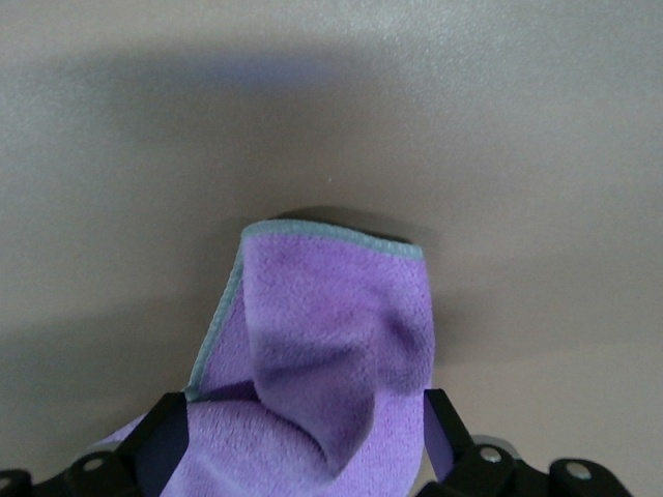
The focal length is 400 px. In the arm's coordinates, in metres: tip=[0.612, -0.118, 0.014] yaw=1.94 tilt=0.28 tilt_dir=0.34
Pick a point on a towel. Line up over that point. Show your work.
Towel: pixel (312, 372)
Spot straight below the gripper: (307, 395)
Offset right in the picture ≈ 0.002 m
Offset up in the picture ≈ 0.014 m
Picture right, in the arm's axes = (cos(yaw), sin(yaw)) = (cos(1.94), sin(1.94)) = (-0.361, 0.933)
Picture up, in the arm's axes = (-sin(yaw), cos(yaw)) = (-0.933, -0.361)
Move = offset right × picture right + offset up × picture up = 0.002 × (-0.361, 0.933) + 0.014 × (-0.933, -0.361) = (-0.014, -0.003) m
Goal = tip + move = (0.612, -0.118) + (-0.014, -0.003) = (0.598, -0.121) m
Distance to move = √((-0.014)² + (-0.003)²) = 0.014 m
Lined up before moving (within 0.02 m)? 0.014 < 0.02, so yes
